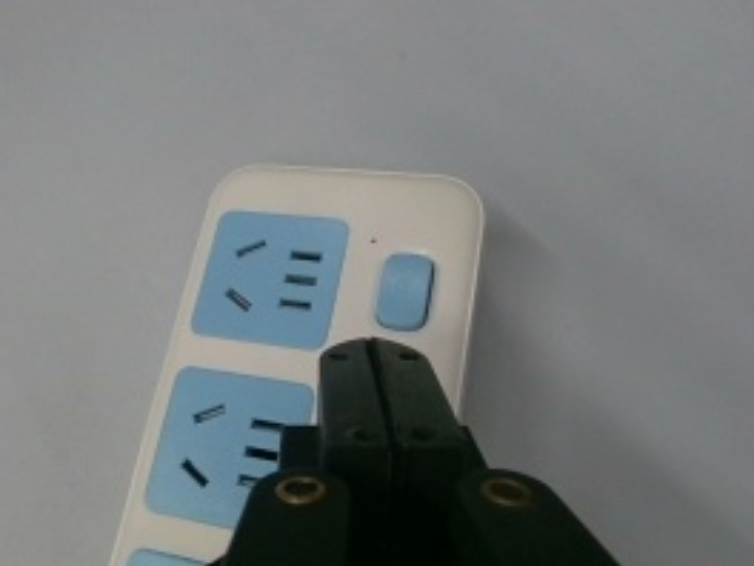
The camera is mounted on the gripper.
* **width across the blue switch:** 1.1 centimeters
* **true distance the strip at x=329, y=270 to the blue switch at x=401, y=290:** 1.8 centimeters
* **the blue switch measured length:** 1.8 centimeters
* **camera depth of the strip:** 14.9 centimeters
